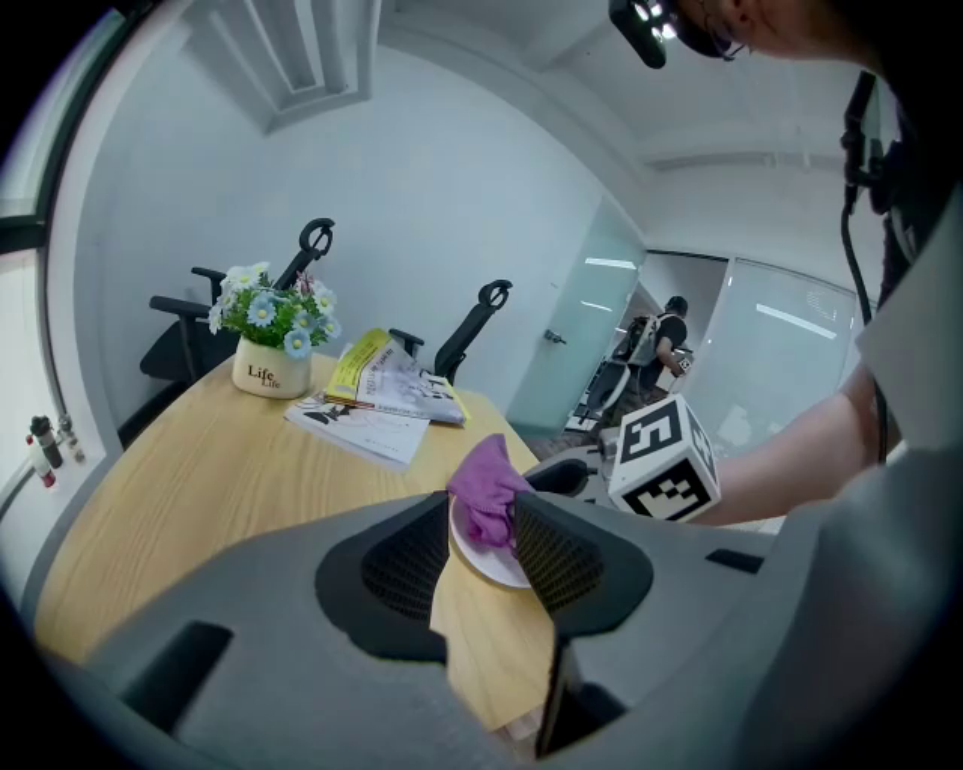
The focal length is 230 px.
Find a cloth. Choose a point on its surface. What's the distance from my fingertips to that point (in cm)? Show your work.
Where the fingertips would meet: pixel (498, 487), depth ≈ 11.0 cm
Cloth: pixel (483, 489), depth ≈ 22.3 cm
Ahead = object depth - fingertip depth = 22.3 - 11.0 = 11.3 cm
Right of the fingertips ≈ -0.7 cm
Down from the fingertips ≈ 5.8 cm
Distance = √(ahead² + right² + down²) = √(11.3² + (-0.7)² + 5.8²) = 12.7 cm
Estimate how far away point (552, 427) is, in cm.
243.1
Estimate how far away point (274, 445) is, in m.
0.208
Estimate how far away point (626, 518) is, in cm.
7.2
